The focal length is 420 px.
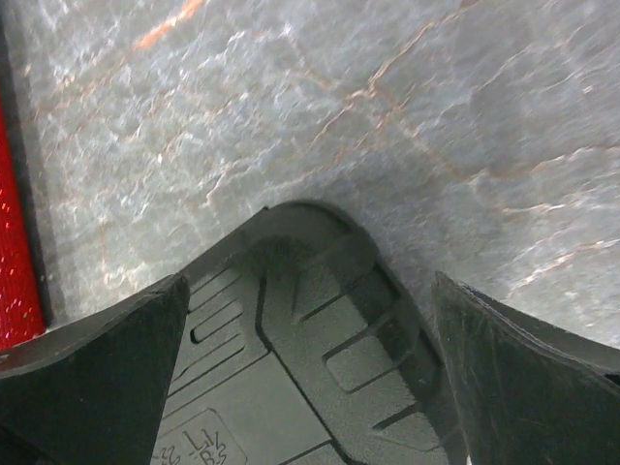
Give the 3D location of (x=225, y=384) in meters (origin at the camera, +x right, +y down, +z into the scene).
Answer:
(-0.044, 0.079, 0.218)

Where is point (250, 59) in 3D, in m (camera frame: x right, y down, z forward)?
(-0.031, -0.091, 0.221)

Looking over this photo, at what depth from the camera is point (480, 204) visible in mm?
199

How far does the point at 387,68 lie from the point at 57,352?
182 mm

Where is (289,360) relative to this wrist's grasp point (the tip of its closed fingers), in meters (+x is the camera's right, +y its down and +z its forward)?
(-0.010, 0.045, 0.055)

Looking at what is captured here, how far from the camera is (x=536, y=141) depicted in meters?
0.189

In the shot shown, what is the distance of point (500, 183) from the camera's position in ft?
0.641

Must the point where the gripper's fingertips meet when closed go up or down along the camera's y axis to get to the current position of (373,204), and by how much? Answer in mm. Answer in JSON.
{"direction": "up", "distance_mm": 32}

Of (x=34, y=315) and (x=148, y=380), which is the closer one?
(x=148, y=380)

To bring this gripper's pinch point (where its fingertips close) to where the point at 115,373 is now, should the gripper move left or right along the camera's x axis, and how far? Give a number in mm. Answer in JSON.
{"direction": "left", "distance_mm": 44}

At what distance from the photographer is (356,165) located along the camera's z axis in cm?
21.3

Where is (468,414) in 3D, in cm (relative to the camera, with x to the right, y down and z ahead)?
(4.4, 5.0, 11.5)

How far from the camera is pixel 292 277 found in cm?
20.2

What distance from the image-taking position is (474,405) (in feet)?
0.362

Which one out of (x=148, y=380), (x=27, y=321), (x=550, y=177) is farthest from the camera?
(x=27, y=321)

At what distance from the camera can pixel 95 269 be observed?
10.55 inches

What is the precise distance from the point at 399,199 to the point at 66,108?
0.688 ft

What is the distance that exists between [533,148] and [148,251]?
21.7 centimetres

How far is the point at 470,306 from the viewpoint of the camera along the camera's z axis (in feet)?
0.371

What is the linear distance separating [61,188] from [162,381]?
197mm

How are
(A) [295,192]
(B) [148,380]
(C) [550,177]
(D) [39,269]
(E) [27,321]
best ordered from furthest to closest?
(D) [39,269] → (E) [27,321] → (A) [295,192] → (C) [550,177] → (B) [148,380]

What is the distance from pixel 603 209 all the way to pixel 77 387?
0.686ft

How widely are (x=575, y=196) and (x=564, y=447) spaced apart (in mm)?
149

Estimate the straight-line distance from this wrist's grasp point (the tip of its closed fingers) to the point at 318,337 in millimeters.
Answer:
59

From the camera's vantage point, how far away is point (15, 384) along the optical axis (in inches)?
2.48

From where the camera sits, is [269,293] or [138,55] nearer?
[269,293]

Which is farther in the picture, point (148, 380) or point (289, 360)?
point (289, 360)
